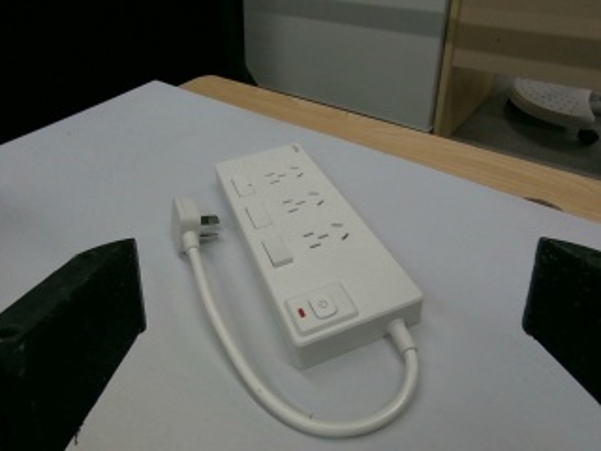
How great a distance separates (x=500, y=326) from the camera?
0.257m

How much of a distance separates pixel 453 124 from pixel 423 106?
0.194 metres

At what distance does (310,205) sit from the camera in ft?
1.060

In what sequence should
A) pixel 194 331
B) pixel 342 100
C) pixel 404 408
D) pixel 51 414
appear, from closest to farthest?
pixel 51 414
pixel 404 408
pixel 194 331
pixel 342 100

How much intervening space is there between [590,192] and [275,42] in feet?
5.187

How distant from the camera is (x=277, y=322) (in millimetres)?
264

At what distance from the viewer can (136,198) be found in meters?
0.392

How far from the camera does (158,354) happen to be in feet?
0.847

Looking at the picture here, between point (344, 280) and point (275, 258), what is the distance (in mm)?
50

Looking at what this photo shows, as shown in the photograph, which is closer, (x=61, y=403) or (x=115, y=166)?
(x=61, y=403)

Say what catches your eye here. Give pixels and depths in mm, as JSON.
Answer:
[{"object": "flat plug", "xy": [186, 218], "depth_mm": 307}, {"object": "switch", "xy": [320, 309], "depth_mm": 244}]

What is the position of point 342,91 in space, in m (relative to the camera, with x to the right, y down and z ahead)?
(0.172, -0.548, 1.665)

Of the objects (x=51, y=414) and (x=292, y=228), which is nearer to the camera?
(x=51, y=414)

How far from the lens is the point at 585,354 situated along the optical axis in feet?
0.266

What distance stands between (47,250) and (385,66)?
1.402 m

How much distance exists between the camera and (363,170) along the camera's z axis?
401mm

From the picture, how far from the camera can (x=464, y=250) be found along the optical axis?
30.8 centimetres

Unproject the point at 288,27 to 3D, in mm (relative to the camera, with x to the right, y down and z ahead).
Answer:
(-50, -804, 1649)
